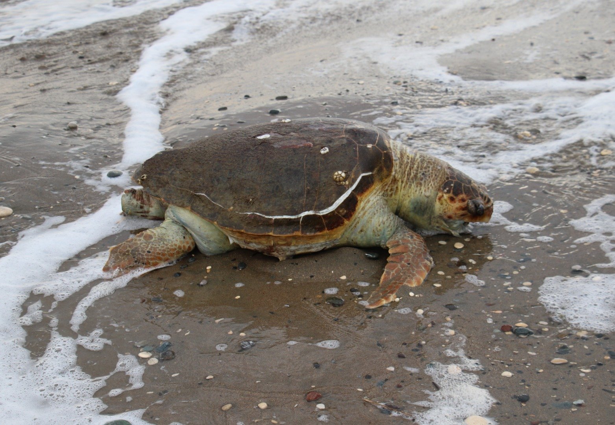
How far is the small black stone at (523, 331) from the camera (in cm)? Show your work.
Endpoints: (512, 330), (533, 333)
Actual span ≈ 12.2 cm
Span in pixels = √((533 − 512)² + (333 − 330)²) = 21 px
Focal length ≈ 510 px
Depth = focal length × actual span ÷ span in pixels = 510 × 12.2 ÷ 21 = 296.3 cm
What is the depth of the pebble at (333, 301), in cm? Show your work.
Endpoints: (326, 299), (343, 303)
Actual span ≈ 11.7 cm
Span in pixels = √((343 − 326)² + (303 − 299)²) = 17 px
Depth = focal length × actual span ÷ span in pixels = 510 × 11.7 ÷ 17 = 351.0 cm
